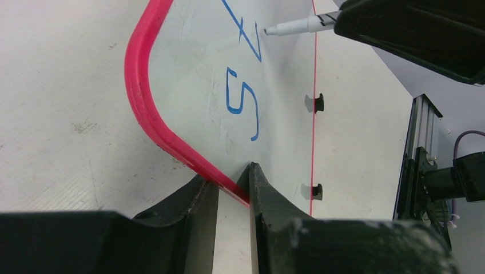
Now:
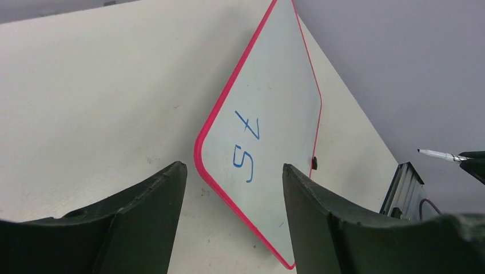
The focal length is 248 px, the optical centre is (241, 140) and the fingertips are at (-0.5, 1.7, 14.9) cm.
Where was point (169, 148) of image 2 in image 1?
[109, 108]
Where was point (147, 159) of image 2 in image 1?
[74, 126]
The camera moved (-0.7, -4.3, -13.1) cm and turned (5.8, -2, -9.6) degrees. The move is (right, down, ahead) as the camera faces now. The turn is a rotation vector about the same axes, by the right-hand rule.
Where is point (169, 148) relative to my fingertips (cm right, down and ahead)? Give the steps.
Same point in image 1: (109, 108)
Lens distortion: small
Without the rotation = (109, 108) rotated by (-5.8, 2, 9.6) degrees = (126, 113)
Disparity in x = 126 − 169 = -43 px
Pixels from centre = 126 − 241 = -115 px
Depth = (focal length × move right − pixels from centre × move ahead) ÷ disparity = (248 × (-0.7) − (-115) × (-13.1)) ÷ (-43) = (-173.6 − 1506.5) ÷ (-43) = -1680.1 ÷ (-43) = 39.1 cm
Right of the camera = (x − centre x) × depth ÷ focal length = (169 − 241) × 39.1 ÷ 248 = -11.4 cm
Down from the camera = (y − centre y) × depth ÷ focal length = (148 − 140) × 39.1 ÷ 248 = 1.3 cm
From the fingertips = (right, down, depth) − fingertips = (-11.4, 1.3, 39.1) − (-0.5, 1.7, 14.9) = (-10.9, -0.4, 24.2) cm
Would closing now pinch that exact spot? no
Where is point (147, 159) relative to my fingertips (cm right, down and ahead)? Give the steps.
Same point in image 1: (74, 126)
Lens distortion: small
Without the rotation = (74, 126) rotated by (-5.8, 2, 9.6) degrees = (90, 125)
Disparity in x = 90 − 147 = -57 px
Pixels from centre = 90 − 241 = -151 px
Depth = (focal length × move right − pixels from centre × move ahead) ÷ disparity = (248 × (-0.7) − (-151) × (-13.1)) ÷ (-57) = (-173.6 − 1978.1) ÷ (-57) = -2151.7 ÷ (-57) = 37.7 cm
Right of the camera = (x − centre x) × depth ÷ focal length = (147 − 241) × 37.7 ÷ 248 = -14.3 cm
Down from the camera = (y − centre y) × depth ÷ focal length = (159 − 140) × 37.7 ÷ 248 = 2.9 cm
From the fingertips = (right, down, depth) − fingertips = (-14.3, 2.9, 37.7) − (-0.5, 1.7, 14.9) = (-13.8, 1.2, 22.8) cm
Would closing now pinch that exact spot? no
